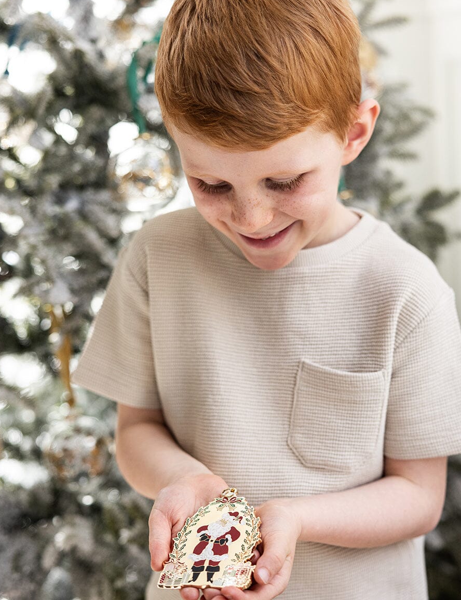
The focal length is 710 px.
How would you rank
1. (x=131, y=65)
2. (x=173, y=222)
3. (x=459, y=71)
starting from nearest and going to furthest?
(x=173, y=222) < (x=131, y=65) < (x=459, y=71)

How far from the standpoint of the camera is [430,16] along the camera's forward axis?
87.7 inches

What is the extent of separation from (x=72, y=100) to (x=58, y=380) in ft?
2.01

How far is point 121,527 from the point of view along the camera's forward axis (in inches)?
58.8

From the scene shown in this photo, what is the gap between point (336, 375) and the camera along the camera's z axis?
2.65 ft

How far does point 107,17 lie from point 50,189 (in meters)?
0.39

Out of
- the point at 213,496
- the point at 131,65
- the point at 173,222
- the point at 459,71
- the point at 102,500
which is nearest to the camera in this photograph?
the point at 213,496

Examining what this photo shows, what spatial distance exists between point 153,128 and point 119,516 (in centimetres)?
81

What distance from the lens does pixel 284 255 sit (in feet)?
2.60

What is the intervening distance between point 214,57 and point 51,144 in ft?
2.89

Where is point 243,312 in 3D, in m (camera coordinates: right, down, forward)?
(0.02, 0.02, 0.86)

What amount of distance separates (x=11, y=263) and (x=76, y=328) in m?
0.19

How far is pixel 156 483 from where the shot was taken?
82 centimetres

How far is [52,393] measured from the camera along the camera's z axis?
5.40 feet

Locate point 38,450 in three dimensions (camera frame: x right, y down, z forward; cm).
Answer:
(-44, 35, 163)

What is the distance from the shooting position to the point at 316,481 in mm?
821

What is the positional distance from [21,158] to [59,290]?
0.52 meters

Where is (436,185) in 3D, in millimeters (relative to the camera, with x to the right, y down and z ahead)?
(654, -362, 2273)

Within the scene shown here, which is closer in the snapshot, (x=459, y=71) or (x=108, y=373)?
(x=108, y=373)

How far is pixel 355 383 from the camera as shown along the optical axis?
0.80m

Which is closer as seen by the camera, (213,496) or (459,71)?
(213,496)

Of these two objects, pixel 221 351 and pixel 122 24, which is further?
pixel 122 24

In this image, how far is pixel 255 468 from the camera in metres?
0.82
